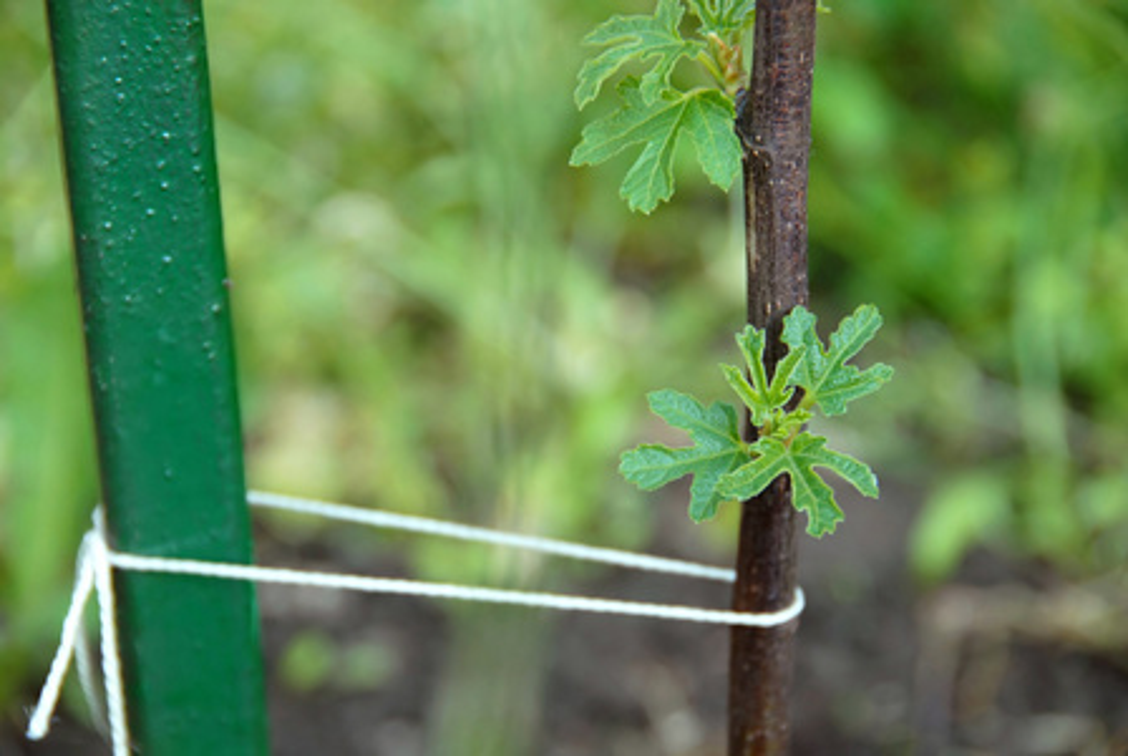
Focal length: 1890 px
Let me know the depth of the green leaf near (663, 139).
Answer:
about 51.3 centimeters
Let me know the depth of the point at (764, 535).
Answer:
about 56.7 centimeters
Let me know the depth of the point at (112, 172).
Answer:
about 57.4 centimeters
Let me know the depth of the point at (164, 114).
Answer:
about 57.1 centimeters
